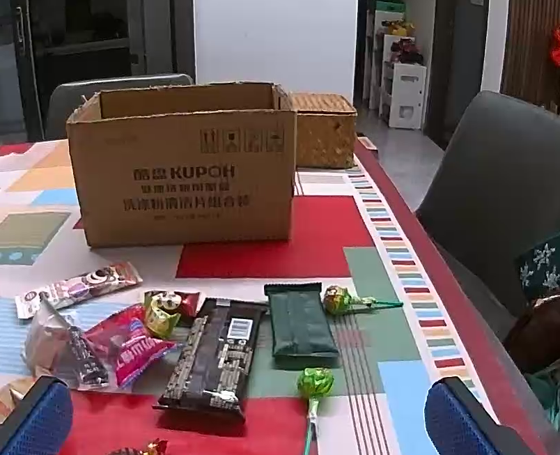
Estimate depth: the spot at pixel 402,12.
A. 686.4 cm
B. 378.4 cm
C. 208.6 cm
B
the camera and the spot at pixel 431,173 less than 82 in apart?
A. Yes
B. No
B
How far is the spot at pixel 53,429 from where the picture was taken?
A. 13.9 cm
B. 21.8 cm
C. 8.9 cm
C
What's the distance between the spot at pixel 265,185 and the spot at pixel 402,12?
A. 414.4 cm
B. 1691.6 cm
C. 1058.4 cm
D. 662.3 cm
A
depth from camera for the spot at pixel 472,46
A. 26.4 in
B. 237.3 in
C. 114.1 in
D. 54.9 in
C
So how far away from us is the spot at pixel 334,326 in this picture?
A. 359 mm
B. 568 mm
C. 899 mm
A
